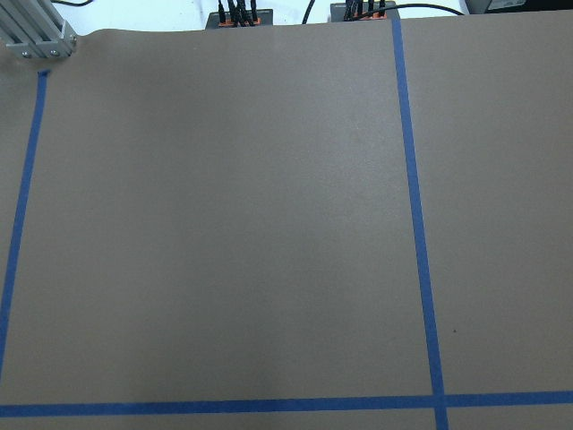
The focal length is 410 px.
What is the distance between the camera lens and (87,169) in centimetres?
43.2

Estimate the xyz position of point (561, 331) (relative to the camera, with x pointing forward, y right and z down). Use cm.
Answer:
(36.3, 24.3, 10.5)

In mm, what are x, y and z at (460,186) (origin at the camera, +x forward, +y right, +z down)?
(408, 172, -26)

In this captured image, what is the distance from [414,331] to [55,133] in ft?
1.377

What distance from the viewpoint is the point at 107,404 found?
14.28 inches

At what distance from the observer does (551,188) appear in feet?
1.322

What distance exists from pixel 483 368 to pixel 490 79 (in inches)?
11.63

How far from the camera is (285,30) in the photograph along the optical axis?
47.3cm

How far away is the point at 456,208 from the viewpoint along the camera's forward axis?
40.2 centimetres

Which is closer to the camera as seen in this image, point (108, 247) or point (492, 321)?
point (492, 321)

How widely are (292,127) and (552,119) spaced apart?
0.269 meters

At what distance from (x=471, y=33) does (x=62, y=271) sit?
0.500 metres

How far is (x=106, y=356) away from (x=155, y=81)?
0.951ft

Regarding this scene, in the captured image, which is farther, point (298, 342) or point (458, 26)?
point (458, 26)

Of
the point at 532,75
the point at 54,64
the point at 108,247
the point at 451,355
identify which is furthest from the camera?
the point at 54,64

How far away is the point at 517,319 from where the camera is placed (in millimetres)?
368

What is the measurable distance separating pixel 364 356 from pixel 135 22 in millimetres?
559

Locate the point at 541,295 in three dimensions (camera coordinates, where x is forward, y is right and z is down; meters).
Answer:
(0.373, 0.231, 0.074)

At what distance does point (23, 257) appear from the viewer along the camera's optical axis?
40.7 cm

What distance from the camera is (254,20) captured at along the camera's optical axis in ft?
1.840

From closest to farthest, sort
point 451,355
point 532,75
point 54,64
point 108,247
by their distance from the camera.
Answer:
1. point 451,355
2. point 108,247
3. point 532,75
4. point 54,64

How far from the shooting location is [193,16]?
0.605 meters

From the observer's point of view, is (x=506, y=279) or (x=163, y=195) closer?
(x=506, y=279)
